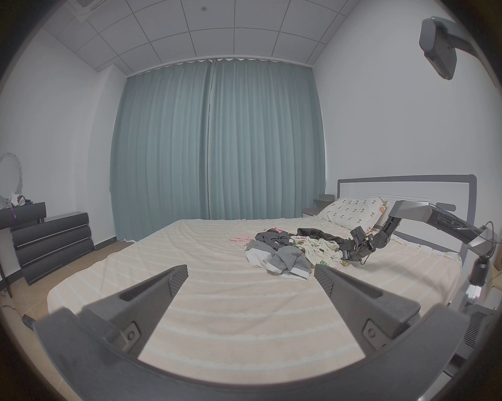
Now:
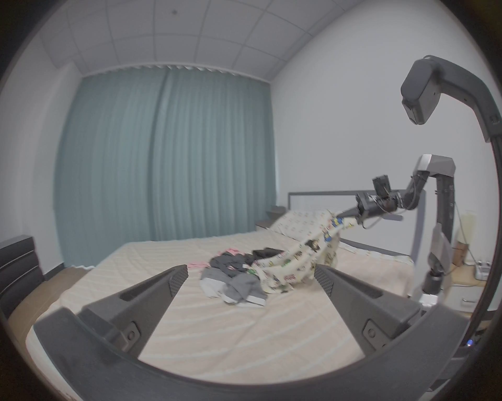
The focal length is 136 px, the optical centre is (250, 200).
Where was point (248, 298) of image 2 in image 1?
[292, 269]
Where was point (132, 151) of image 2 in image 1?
[184, 139]
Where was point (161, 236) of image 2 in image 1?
[210, 216]
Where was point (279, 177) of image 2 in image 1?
[328, 164]
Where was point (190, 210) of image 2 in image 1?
[239, 193]
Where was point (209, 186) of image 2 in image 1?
[257, 171]
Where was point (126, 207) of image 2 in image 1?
[179, 189]
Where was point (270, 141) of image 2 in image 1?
[318, 126]
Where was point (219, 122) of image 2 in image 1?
[265, 109]
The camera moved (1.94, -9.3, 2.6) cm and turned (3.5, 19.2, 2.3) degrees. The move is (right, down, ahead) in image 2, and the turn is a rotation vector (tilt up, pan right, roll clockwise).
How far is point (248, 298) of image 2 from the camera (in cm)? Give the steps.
Same point in image 1: (292, 269)
Lens distortion: too large to triangulate
Estimated depth: about 48.2 cm
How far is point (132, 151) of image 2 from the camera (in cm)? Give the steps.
Same point in image 1: (184, 139)
Lens distortion: too large to triangulate
Estimated depth: about 124.0 cm
